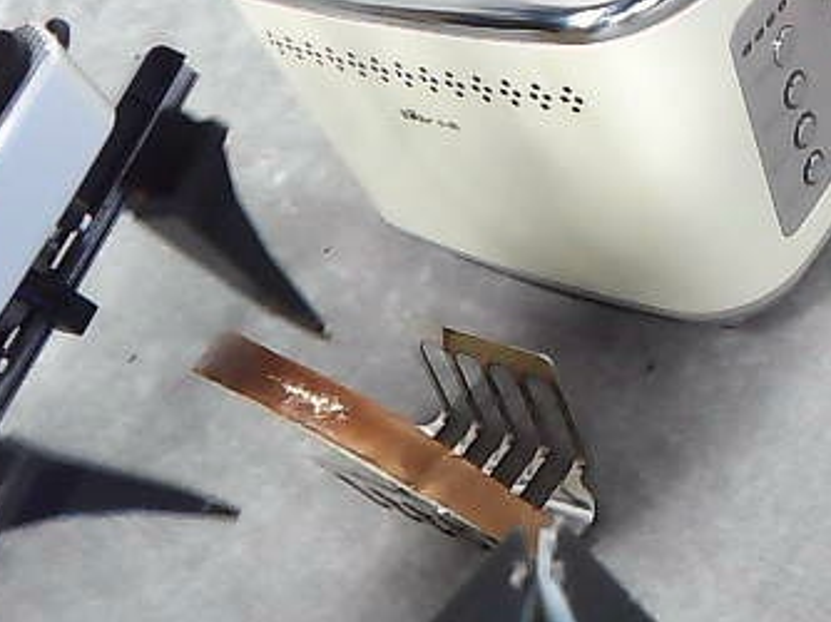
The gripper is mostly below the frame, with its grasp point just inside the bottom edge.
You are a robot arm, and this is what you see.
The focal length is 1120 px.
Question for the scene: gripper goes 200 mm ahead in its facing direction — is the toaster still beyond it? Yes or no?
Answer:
Yes
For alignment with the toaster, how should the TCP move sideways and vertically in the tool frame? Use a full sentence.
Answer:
The move is 10 mm to the right and 38 mm up.
